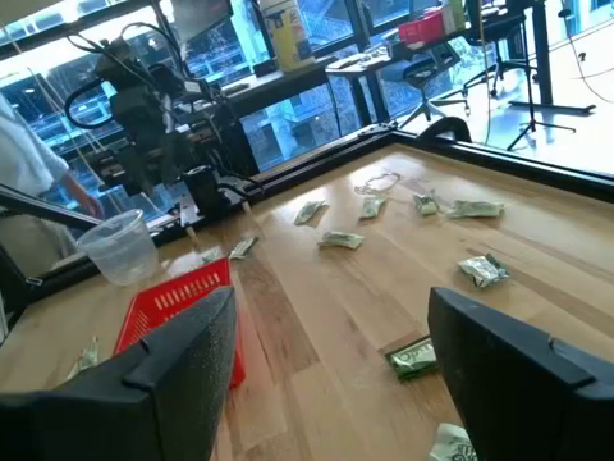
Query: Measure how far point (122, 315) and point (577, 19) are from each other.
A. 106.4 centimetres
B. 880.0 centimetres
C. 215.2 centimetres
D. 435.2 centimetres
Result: D
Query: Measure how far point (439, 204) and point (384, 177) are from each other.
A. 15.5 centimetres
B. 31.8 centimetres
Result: A
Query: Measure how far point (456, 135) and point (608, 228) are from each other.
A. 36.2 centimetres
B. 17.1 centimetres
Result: A
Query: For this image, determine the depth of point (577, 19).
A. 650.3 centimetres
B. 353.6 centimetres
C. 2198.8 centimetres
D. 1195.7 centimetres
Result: B
